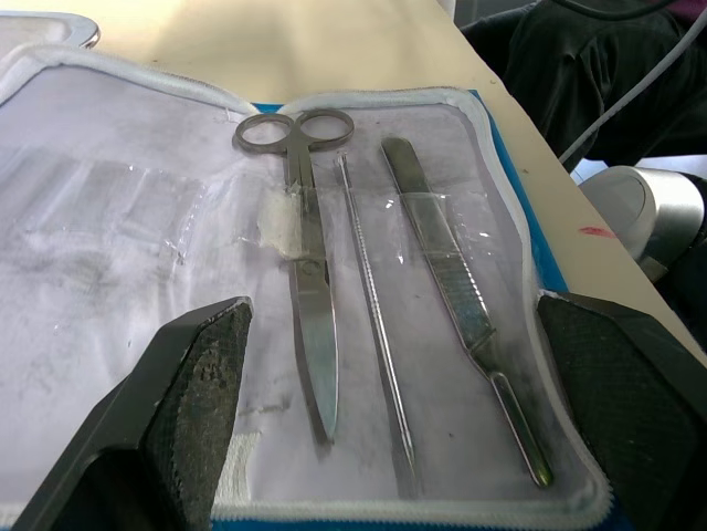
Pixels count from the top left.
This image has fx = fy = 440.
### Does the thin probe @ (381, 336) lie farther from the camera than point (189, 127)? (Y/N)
N

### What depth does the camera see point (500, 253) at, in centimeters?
11.5

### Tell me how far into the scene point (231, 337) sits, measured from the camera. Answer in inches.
3.3

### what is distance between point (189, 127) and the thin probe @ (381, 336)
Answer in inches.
4.2

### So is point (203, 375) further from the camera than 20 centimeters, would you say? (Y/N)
N

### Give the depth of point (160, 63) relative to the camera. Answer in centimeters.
19.8

